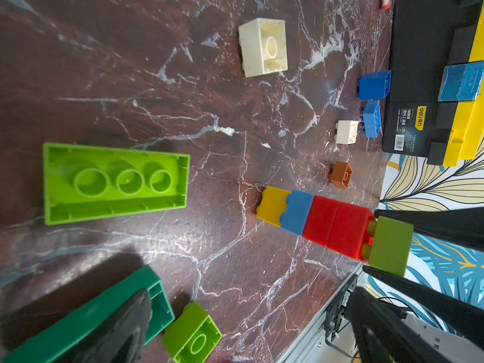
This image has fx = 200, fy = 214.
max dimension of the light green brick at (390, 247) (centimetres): 3.1
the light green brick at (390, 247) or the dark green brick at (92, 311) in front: dark green brick
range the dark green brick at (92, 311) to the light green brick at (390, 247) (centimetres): 17.1
